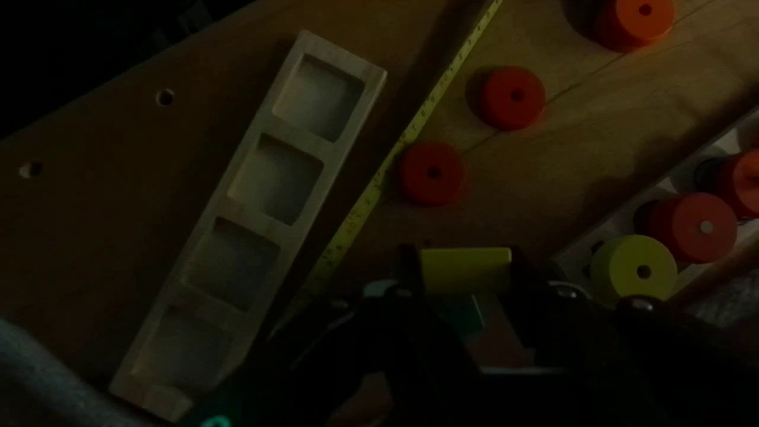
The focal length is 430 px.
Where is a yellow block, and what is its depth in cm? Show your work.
Position in the image: (467, 270)
Edge pixels: (465, 248), (466, 293)
Apparent size = √((466 - 465)² + (293 - 248)²) = 45 px
Real size ≈ 1.6 cm
Distance from the camera = focal length · real size / apparent size = 430 · 1.6 / 45 = 15.3 cm
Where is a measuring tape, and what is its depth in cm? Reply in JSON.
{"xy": [325, 267], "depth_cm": 23.9}
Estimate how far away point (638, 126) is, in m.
0.263
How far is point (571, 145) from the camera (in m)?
0.259
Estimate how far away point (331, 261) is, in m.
0.240
